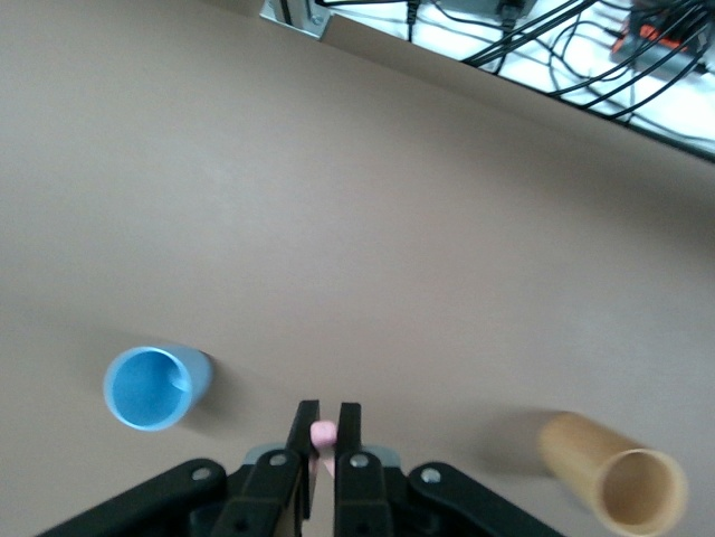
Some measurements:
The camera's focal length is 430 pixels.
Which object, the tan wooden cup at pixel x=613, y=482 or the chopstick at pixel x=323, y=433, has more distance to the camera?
The tan wooden cup sits farther back.
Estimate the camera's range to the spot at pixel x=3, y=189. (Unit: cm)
About 52 cm.
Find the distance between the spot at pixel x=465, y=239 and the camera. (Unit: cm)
53 cm or so.
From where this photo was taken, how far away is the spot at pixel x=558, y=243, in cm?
Roughly 53 cm.
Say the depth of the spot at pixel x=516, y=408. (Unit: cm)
52 cm.
